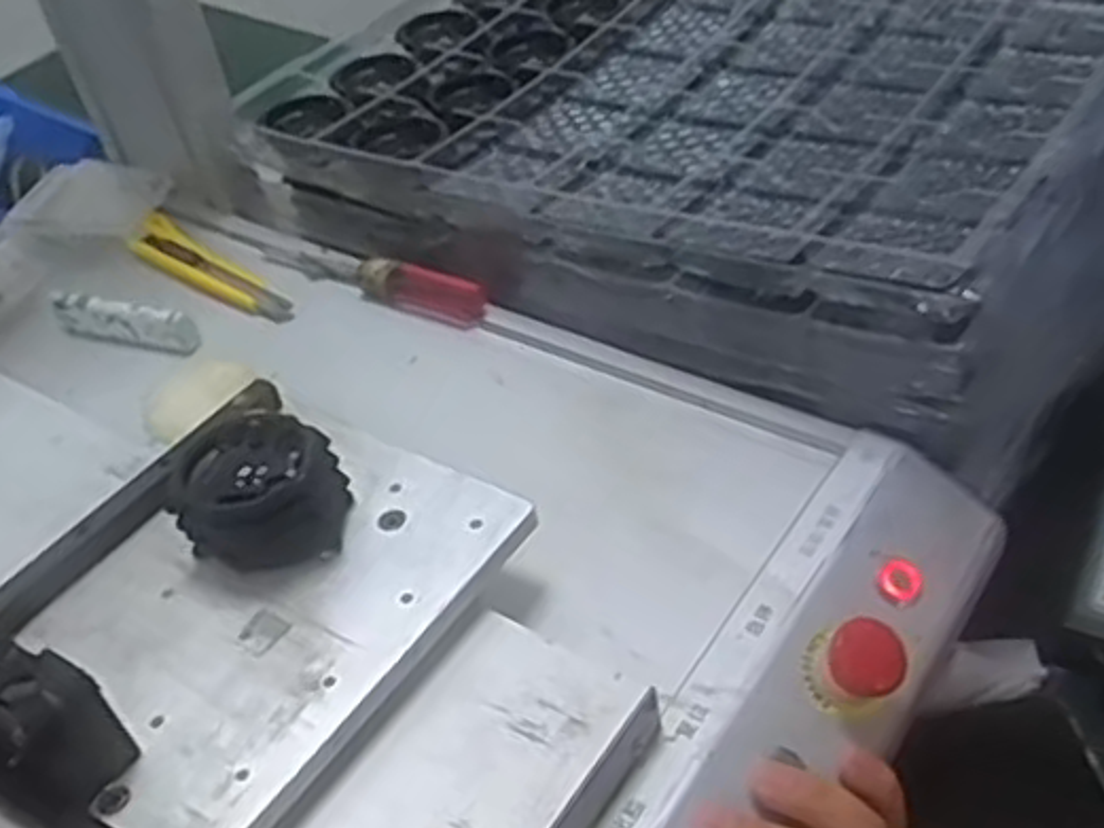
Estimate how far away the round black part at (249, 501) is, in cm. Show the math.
Edge pixels: (166, 490), (352, 492)
Real size across the line of sight ≈ 6.8 cm
Apparent size = √((352 - 166)² + (492 - 490)²) = 186 px
Focal length ≈ 1190 px
Distance from the camera = focal length · real size / apparent size = 1190 · 6.8 / 186 = 43.5 cm
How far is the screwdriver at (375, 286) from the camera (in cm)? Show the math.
Edge pixels: (259, 248), (483, 319)
Real size across the line of sight ≈ 12.1 cm
Apparent size = √((483 - 259)² + (319 - 248)²) = 235 px
Distance from the camera = focal length · real size / apparent size = 1190 · 12.1 / 235 = 61.3 cm
